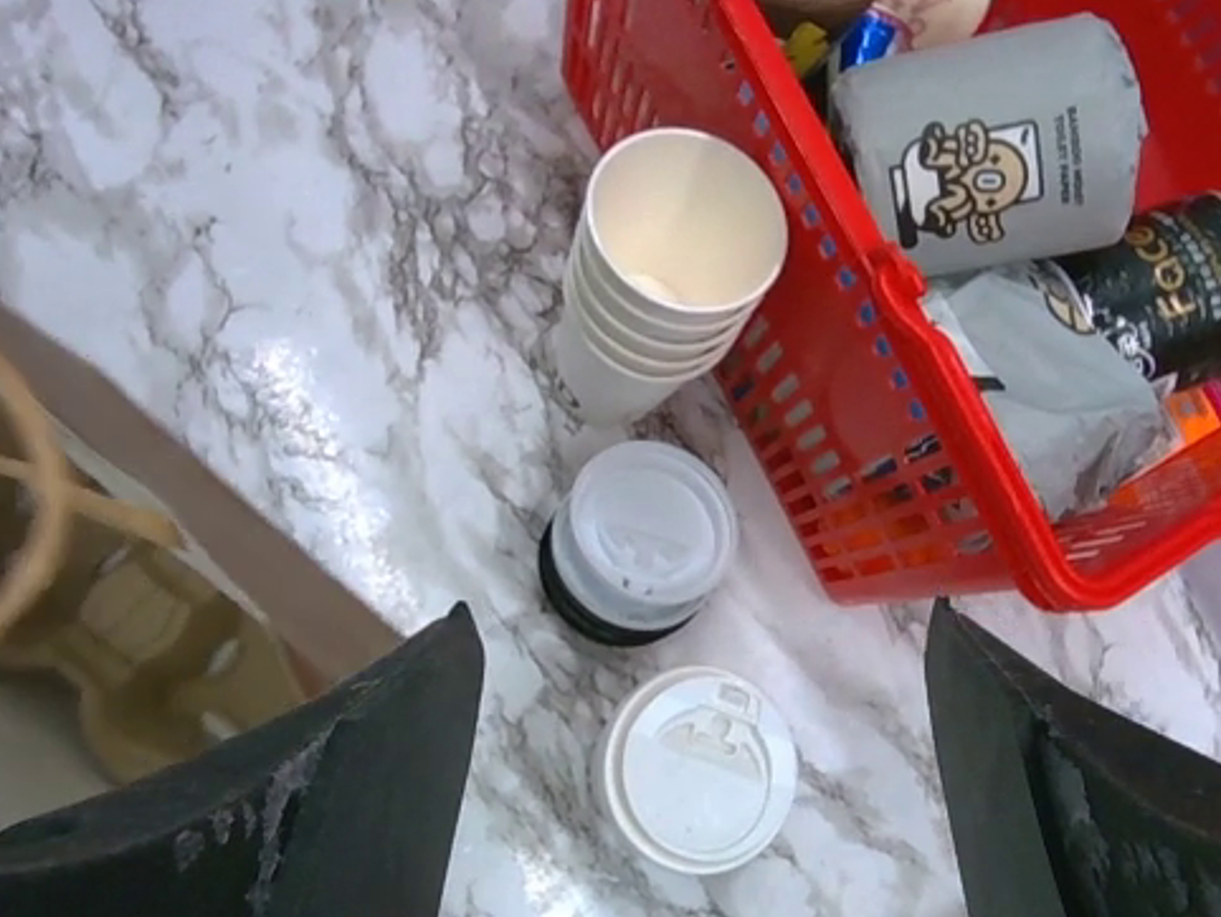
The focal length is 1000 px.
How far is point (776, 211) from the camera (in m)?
0.439
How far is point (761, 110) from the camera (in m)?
0.429
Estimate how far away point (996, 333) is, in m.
0.459
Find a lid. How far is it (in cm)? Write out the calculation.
Location: (697, 771)
Endpoints: (630, 699), (769, 839)
Span in pixels = sqrt((769 - 630)^2 + (839 - 699)^2) = 197 px
True span ≈ 8.5 cm
Distance = focal length * true span / span in pixels = 1000 * 8.5 / 197 = 43.1 cm
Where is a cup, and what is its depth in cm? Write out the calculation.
Location: (680, 231)
Endpoints: (633, 328), (726, 142)
Span in pixels = sqrt((726 - 633)^2 + (328 - 142)^2) = 208 px
True span ≈ 9.4 cm
Distance = focal length * true span / span in pixels = 1000 * 9.4 / 208 = 45.2 cm
